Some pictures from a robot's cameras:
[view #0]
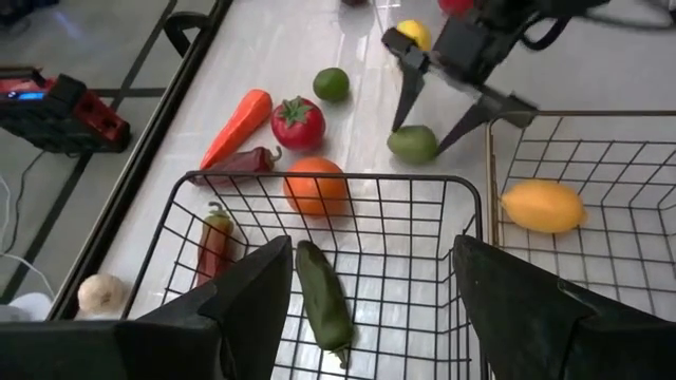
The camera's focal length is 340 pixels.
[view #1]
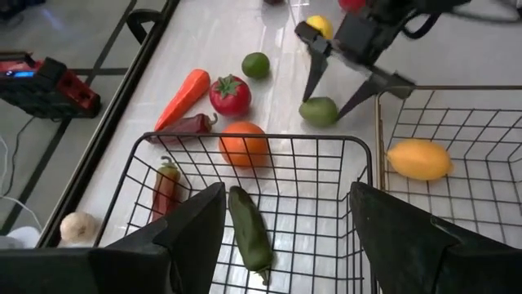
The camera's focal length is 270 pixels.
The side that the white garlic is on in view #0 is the left.
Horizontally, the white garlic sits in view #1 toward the left.
